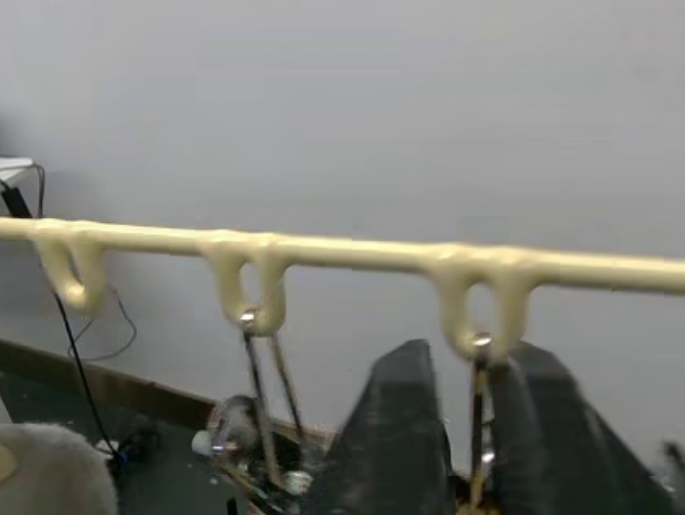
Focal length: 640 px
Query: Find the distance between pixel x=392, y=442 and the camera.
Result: 2.8 in
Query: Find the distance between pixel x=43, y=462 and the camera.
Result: 6.8 in
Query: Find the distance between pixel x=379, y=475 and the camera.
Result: 2.6 in
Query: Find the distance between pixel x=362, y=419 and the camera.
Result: 3.1 in
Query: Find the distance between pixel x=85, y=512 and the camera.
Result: 7.1 in
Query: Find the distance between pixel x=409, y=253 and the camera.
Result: 4.2 in
